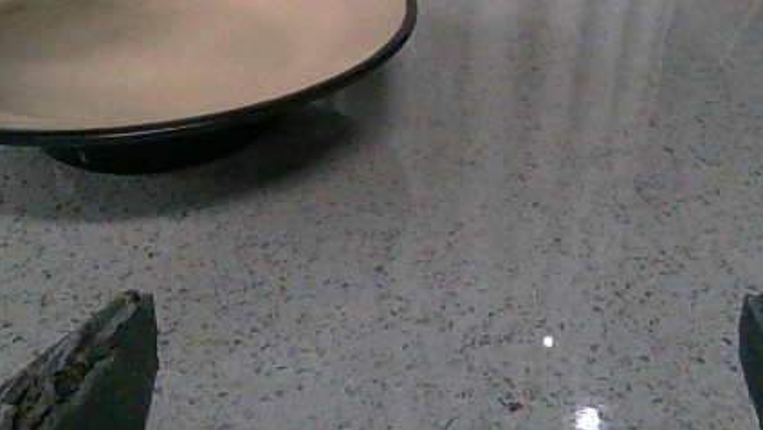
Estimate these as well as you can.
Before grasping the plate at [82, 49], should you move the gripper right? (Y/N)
N
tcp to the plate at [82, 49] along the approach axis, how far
about 240 millimeters
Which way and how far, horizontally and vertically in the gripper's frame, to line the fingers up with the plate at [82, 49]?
146 millimeters to the left, then 57 millimeters down
